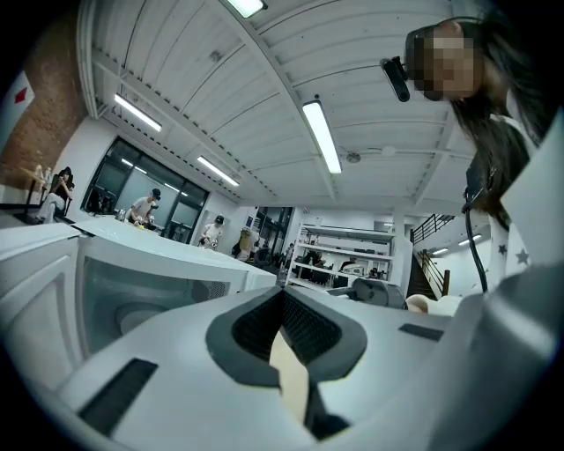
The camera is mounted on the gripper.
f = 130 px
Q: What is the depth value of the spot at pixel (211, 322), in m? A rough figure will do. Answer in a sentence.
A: The spot at pixel (211, 322) sits 0.05 meters from the camera.
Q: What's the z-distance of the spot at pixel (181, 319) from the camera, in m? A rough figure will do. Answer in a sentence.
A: The camera sees the spot at pixel (181, 319) at a depth of 0.05 meters.
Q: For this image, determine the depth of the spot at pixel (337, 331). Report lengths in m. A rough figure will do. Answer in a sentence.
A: In this image, the depth of the spot at pixel (337, 331) is roughly 0.05 meters.
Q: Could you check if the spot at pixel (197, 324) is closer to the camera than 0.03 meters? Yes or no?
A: no
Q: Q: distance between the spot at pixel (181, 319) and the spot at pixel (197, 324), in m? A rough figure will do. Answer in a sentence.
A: The distance separating the spot at pixel (181, 319) and the spot at pixel (197, 324) is roughly 0.01 meters.
